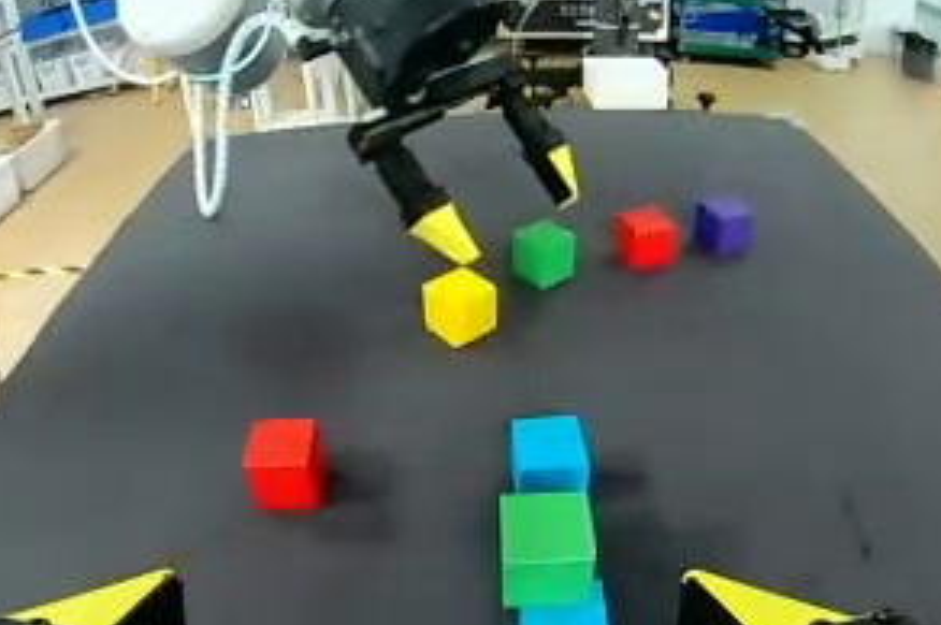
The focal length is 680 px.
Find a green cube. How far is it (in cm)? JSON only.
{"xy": [546, 526], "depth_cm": 21.9}
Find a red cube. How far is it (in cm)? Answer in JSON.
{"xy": [281, 462], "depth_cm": 28.8}
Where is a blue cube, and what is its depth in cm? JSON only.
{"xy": [552, 462], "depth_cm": 28.0}
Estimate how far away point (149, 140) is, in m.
3.093
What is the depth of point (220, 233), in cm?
52.5
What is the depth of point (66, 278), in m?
2.087
